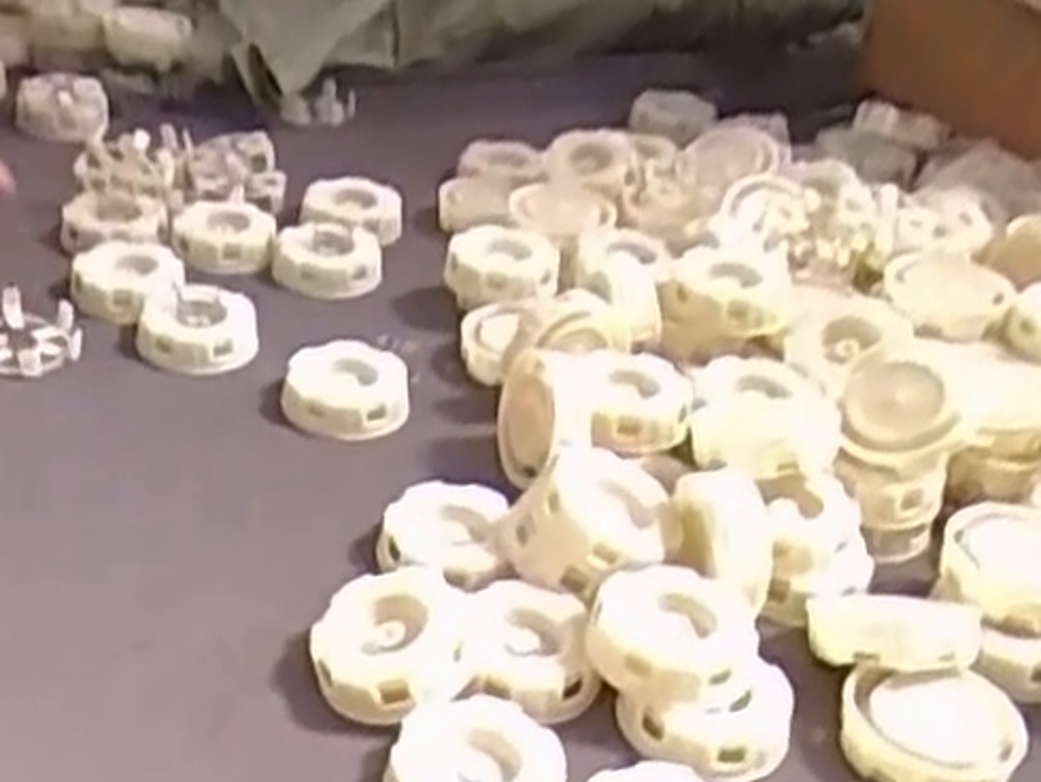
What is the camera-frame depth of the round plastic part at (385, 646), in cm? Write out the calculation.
Edges: (385, 572), (385, 726)
Physical size parallel to the image plane ≈ 5.8 cm
Size in the image = 726 − 572 = 154 px
Focal length ≈ 1480 px
Distance from the camera = focal length × physical size / size in the image = 1480 × 5.8 / 154 = 55.7 cm
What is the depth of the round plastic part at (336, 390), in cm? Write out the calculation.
Edges: (280, 393), (409, 393)
Physical size parallel to the image plane ≈ 6.4 cm
Size in the image = 409 − 280 = 129 px
Distance from the camera = focal length × physical size / size in the image = 1480 × 6.4 / 129 = 73.4 cm
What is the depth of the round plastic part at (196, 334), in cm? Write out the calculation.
Edges: (135, 329), (258, 330)
Physical size parallel to the image plane ≈ 6.4 cm
Size in the image = √((258 − 135)² + (330 − 329)²) = 123 px
Distance from the camera = focal length × physical size / size in the image = 1480 × 6.4 / 123 = 77.0 cm
